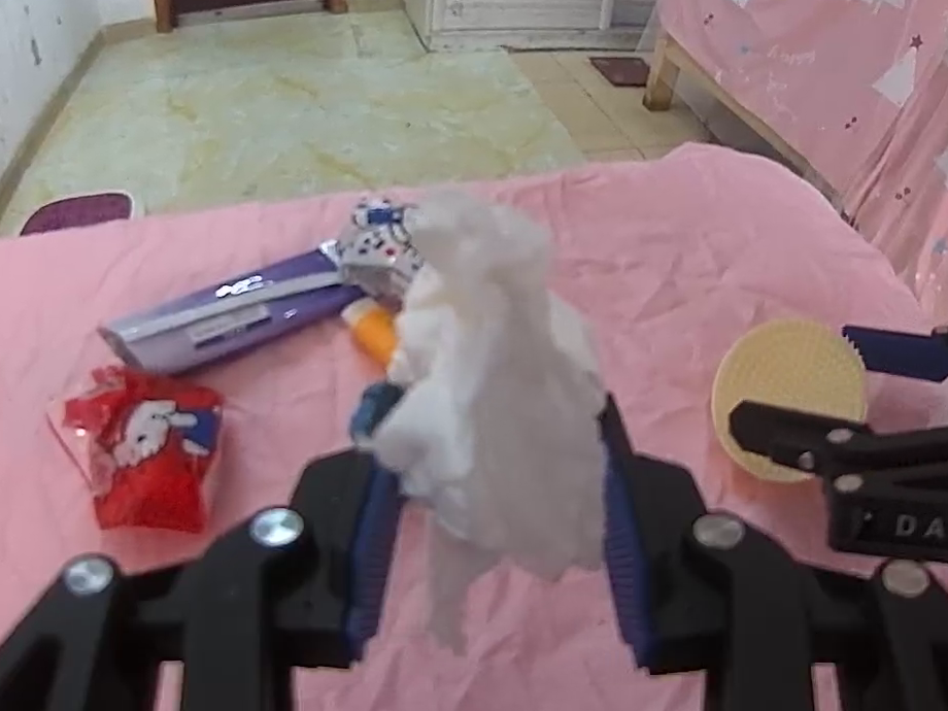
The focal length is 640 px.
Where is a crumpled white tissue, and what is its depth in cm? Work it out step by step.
Pixel: (485, 354)
Edge pixels: (373, 451), (596, 362)
Apparent span = sqrt((596 - 373)^2 + (451 - 362)^2) = 240 px
True span: about 3.9 cm
Depth = focal length * true span / apparent span = 640 * 3.9 / 240 = 10.4 cm
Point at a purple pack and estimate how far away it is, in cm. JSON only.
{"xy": [228, 322], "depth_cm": 23.0}
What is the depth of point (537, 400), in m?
0.099
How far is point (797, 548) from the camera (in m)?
0.185
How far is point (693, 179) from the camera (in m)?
0.360
